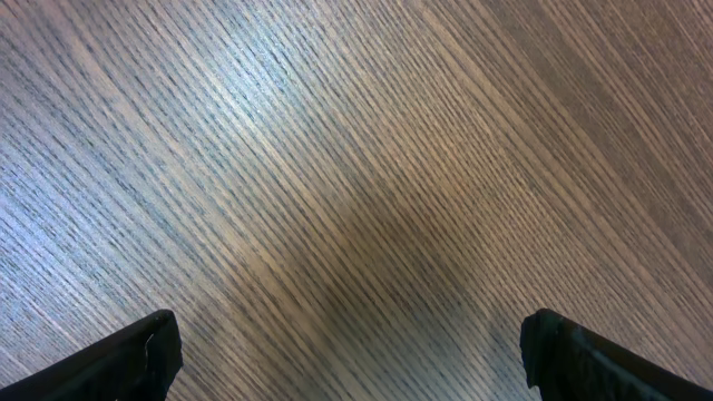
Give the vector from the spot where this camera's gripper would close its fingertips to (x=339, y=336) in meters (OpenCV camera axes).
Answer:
(-0.006, 0.013, 0.028)

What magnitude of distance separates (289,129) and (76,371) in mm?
81

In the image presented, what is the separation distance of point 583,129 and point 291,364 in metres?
0.131

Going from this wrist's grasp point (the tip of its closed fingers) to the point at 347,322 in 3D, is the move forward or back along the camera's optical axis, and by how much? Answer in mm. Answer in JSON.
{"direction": "forward", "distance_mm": 28}

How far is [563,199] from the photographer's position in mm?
129

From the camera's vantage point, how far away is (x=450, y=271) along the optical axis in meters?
0.126

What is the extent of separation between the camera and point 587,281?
5.20 inches

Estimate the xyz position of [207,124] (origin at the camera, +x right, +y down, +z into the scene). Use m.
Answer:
(-0.048, -0.025, 0.115)

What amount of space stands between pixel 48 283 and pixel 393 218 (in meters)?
0.111

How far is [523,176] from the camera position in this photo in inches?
5.00

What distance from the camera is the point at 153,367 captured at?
0.273 feet

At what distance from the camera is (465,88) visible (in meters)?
0.123

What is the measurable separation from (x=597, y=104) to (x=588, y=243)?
0.165ft

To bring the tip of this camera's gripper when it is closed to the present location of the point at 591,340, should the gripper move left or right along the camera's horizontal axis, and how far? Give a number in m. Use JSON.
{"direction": "right", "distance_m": 0.049}

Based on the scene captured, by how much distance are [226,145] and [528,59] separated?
10.6cm

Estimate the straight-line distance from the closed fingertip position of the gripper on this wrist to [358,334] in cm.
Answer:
3.1

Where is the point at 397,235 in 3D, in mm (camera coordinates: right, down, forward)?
(13, 12, 123)

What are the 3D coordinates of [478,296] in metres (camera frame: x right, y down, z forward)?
(0.042, 0.034, 0.128)

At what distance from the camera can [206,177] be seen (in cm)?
11.6

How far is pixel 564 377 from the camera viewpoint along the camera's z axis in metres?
0.081

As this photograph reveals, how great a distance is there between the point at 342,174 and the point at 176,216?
0.180ft

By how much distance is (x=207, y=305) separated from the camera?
0.387ft
